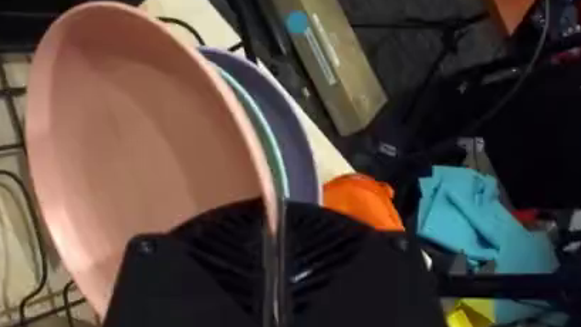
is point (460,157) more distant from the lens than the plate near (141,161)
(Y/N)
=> Y
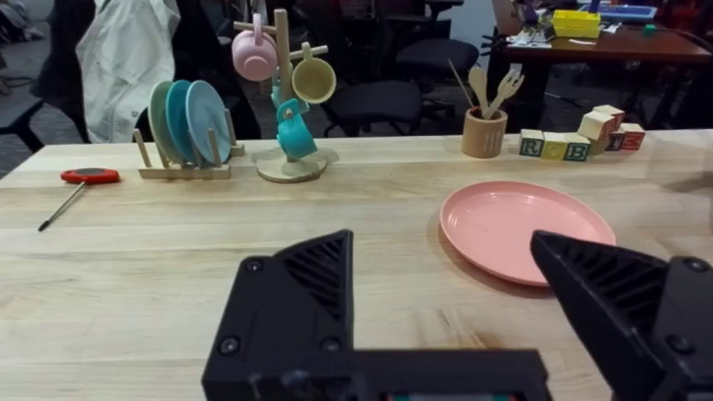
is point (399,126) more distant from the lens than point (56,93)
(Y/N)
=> Y
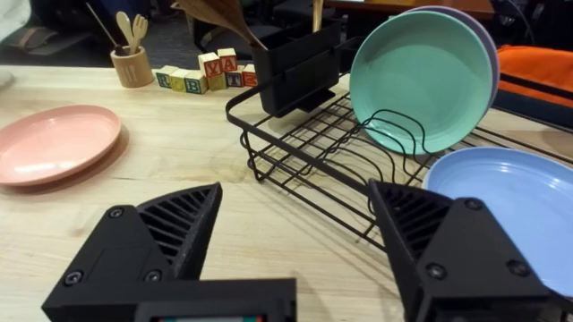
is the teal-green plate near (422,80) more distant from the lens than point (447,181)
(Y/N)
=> Y
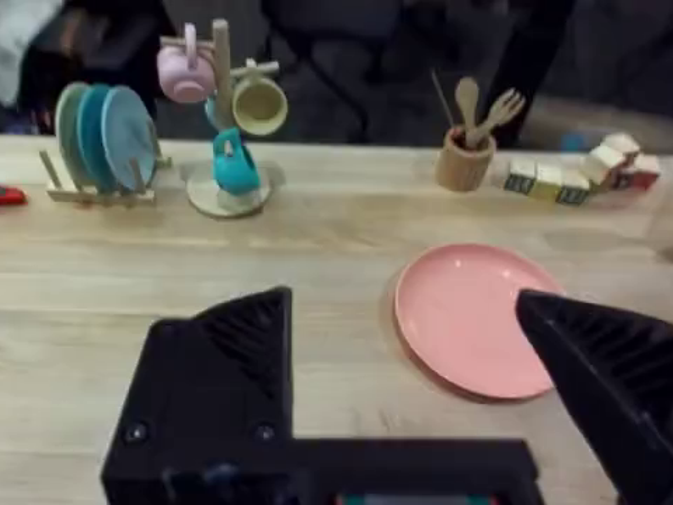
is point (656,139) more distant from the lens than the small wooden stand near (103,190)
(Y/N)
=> Y
